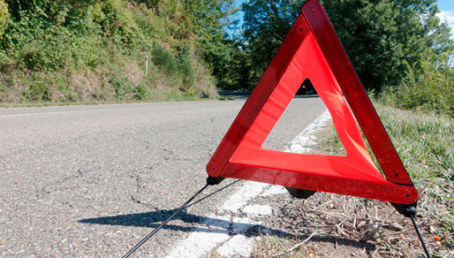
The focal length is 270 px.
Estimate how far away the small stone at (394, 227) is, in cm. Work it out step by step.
Endpoints: (384, 224), (403, 229)
Physical size ~ 10.2 cm
Apparent size = sqrt((403 - 384)**2 + (229 - 224)**2) = 20 px
Distance from the camera = focal length * physical size / apparent size = 270 * 10.2 / 20 = 137.7 cm
